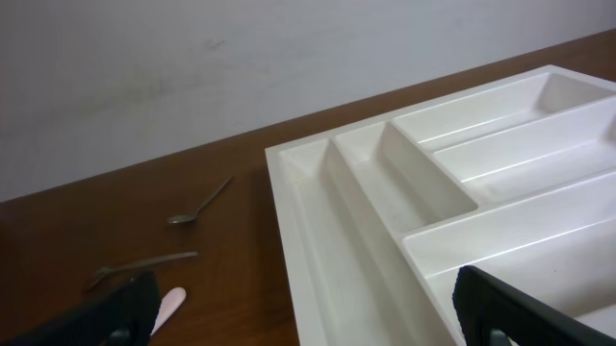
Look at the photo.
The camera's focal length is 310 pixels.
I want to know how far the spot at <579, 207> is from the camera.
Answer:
27.4 centimetres.
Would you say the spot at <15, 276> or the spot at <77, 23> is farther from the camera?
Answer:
The spot at <77, 23>.
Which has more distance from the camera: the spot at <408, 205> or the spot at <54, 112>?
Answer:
The spot at <54, 112>.
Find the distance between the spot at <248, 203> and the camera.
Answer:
42.3 centimetres.
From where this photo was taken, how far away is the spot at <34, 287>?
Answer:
37.7 centimetres.
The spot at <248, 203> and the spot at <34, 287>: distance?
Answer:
27.6 centimetres.
